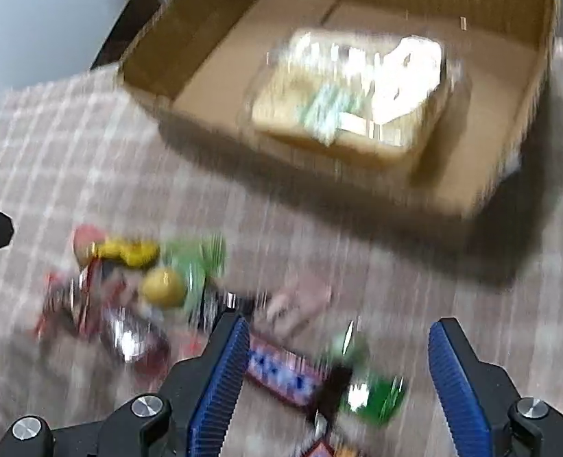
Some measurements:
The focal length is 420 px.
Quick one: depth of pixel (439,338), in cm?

about 10.3 centimeters

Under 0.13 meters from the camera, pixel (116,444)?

yes

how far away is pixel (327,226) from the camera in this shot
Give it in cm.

about 24.3 centimeters

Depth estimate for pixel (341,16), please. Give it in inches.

about 11.5 inches

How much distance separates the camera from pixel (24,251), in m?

about 0.334 meters

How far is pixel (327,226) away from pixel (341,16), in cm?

about 17.0 centimeters

